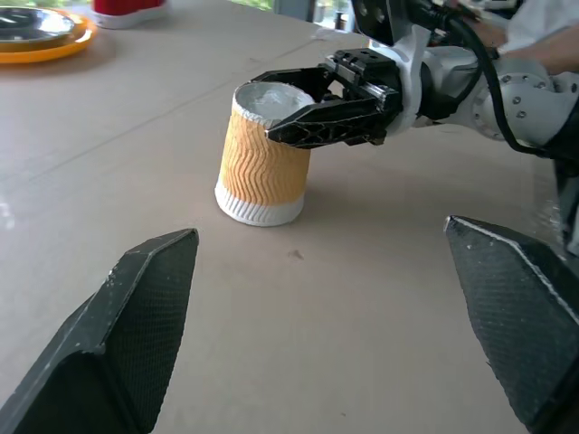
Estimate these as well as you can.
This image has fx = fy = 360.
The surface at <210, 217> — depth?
It's about 28.5cm away.

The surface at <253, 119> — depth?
It's about 24.2cm away.

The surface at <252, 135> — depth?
It's about 24.7cm away.

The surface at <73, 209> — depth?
It's about 27.2cm away.

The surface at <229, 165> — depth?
It's about 27.2cm away.

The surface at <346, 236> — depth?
It's about 28.6cm away.

